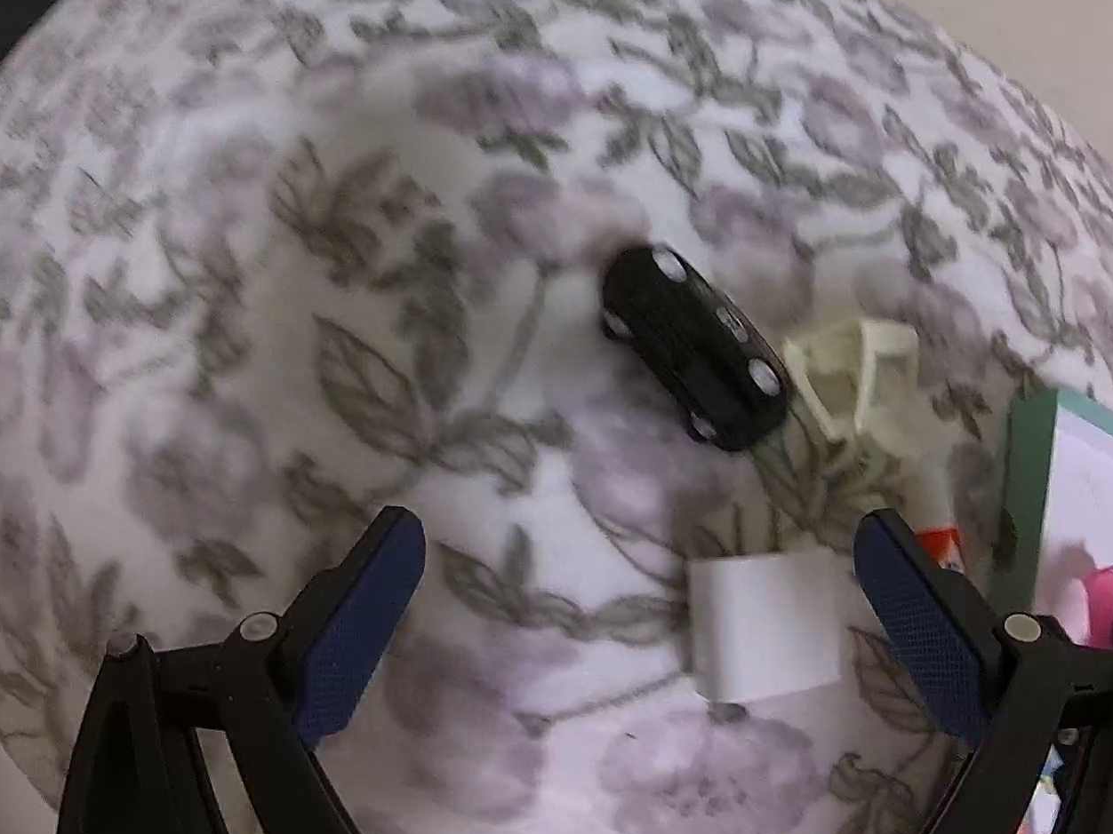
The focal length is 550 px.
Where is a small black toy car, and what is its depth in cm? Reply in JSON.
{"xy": [684, 330], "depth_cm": 16.1}
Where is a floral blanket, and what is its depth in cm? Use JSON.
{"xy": [275, 226], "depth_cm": 17.3}
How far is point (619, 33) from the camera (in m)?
0.238
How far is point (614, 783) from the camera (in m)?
0.131
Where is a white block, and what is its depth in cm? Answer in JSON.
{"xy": [764, 615], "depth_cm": 13.4}
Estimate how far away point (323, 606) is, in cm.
7.1
